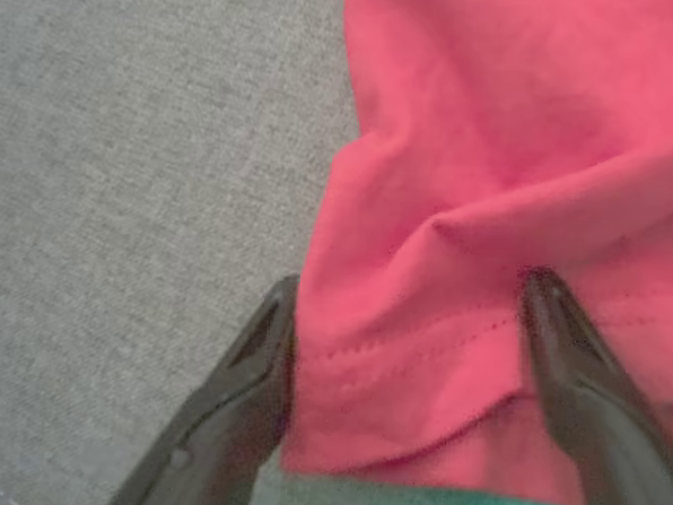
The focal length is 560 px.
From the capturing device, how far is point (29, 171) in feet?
0.43

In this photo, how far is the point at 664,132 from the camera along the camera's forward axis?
0.287 feet

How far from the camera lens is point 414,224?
0.10 metres

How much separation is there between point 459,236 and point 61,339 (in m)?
0.08

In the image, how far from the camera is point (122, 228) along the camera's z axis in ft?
0.39

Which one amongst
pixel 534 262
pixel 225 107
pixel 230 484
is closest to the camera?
pixel 230 484

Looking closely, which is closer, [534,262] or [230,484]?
[230,484]

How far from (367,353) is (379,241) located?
2.0 cm

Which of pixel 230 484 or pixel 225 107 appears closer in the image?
pixel 230 484

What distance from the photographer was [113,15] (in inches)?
5.31

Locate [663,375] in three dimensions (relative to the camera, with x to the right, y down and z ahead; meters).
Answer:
(0.056, 0.021, 0.089)

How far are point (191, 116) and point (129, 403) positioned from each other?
59mm

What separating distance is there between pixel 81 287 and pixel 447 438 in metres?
0.08

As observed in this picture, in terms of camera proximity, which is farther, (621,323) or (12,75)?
(12,75)

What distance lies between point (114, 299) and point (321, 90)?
58 mm

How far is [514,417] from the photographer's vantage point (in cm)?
9.7

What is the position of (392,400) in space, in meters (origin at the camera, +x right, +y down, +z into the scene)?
(0.010, 0.026, 0.096)

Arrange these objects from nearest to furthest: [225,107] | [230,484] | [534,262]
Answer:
[230,484], [534,262], [225,107]

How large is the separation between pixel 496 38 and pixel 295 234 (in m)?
0.05

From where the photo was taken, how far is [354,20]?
11.4cm

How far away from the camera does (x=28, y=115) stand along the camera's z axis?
0.439ft

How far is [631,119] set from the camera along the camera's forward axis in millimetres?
92

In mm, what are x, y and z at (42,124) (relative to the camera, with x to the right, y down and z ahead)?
(-65, -28, 132)
